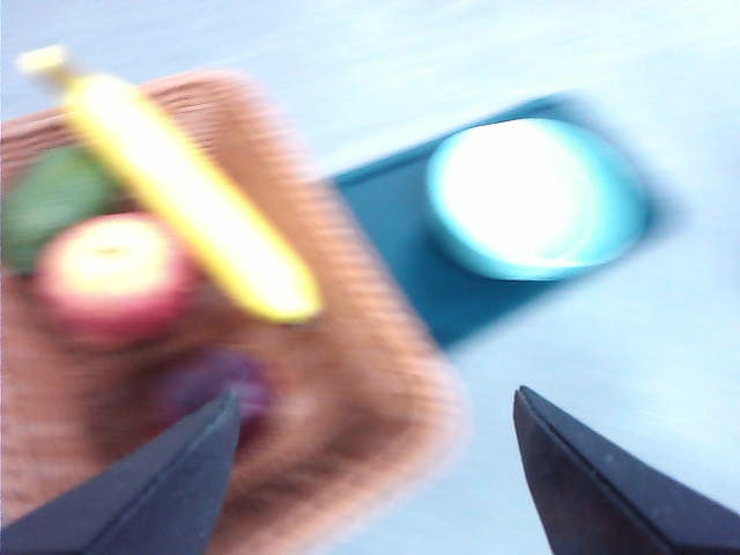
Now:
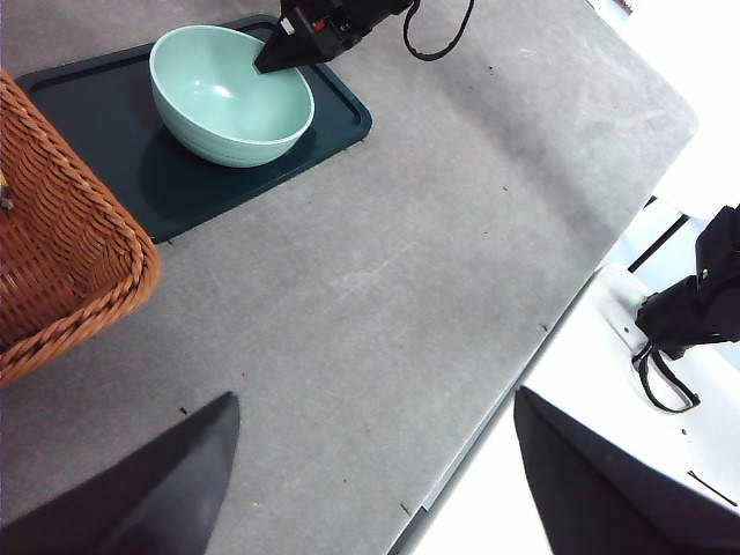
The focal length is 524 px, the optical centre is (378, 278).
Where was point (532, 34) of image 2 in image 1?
out of view
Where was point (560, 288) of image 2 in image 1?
out of view
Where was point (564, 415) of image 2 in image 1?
on the gripper
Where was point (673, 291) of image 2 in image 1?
out of view
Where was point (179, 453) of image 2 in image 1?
on the gripper
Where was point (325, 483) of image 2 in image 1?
out of view
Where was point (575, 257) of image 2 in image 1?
out of view
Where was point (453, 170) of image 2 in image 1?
out of view
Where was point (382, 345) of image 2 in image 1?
hidden
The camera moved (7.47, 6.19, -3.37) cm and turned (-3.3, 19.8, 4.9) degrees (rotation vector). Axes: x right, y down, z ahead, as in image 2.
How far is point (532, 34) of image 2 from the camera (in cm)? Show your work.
In image 1: out of view, so can't triangulate
Estimated depth ≈ 76.2 cm
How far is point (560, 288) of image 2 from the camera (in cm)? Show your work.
In image 1: out of view, so can't triangulate
Estimated depth ≈ 52.8 cm
